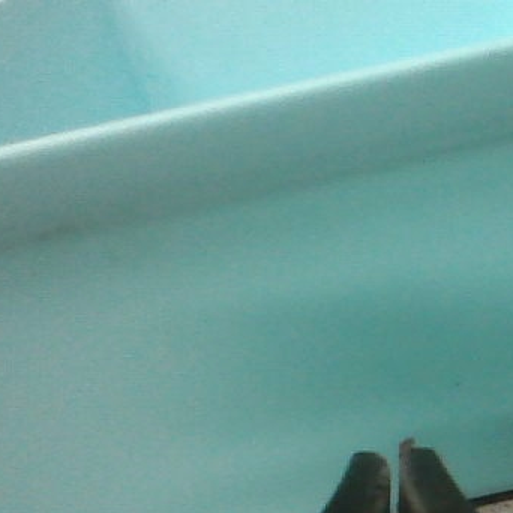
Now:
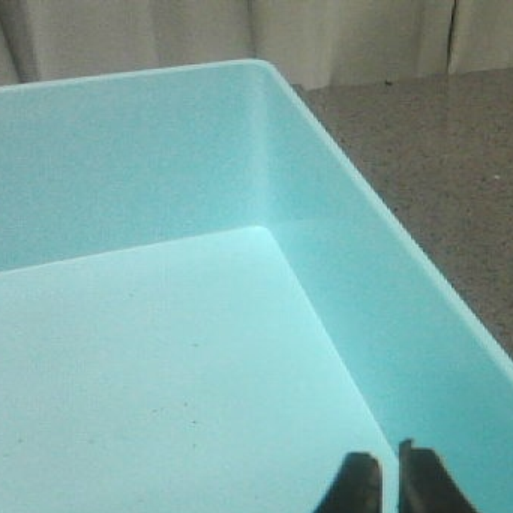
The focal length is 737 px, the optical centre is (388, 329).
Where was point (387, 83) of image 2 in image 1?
out of view
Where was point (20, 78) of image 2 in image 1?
out of view
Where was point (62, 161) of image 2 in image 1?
out of view
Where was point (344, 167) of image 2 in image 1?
out of view
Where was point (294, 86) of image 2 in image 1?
out of view
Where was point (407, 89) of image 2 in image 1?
out of view
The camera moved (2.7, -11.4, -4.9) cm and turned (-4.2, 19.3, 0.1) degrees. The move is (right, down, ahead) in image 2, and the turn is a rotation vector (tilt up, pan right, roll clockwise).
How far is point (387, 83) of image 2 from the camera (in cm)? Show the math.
In image 1: out of view, so can't triangulate
Depth: about 63.8 cm
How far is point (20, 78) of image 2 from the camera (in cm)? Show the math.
In image 1: out of view, so can't triangulate
Depth: about 54.5 cm
